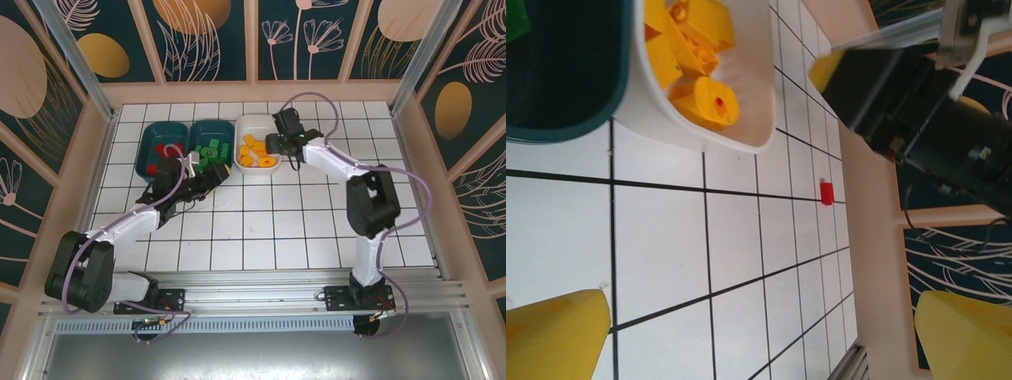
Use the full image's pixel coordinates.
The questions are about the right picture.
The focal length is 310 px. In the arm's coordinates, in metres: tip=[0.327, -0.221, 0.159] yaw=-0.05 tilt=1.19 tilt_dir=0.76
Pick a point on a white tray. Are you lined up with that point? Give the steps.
White tray: pixel (744, 134)
Spot straight below the gripper: (520, 294)
Gap right in the picture ≈ 0.144 m
Gap up in the picture ≈ 0.143 m
Picture right, in the arm's axes = (cos(yaw), sin(yaw)) = (cos(-0.05), sin(-0.05)) = (0.999, -0.050)
Picture up, in the arm's axes = (-sin(yaw), cos(yaw)) = (0.050, 0.999)
Move = gap right · picture right + gap up · picture up = 0.144 · (0.999, -0.050) + 0.143 · (0.050, 0.999) = (0.151, 0.136) m
Goal = tip + move = (0.327, -0.221) + (0.151, 0.136) = (0.478, -0.085) m
Distance to move = √(0.151² + 0.136²) = 0.203 m
Lined up (within 0.02 m)? 0.203 ≥ 0.02, so no
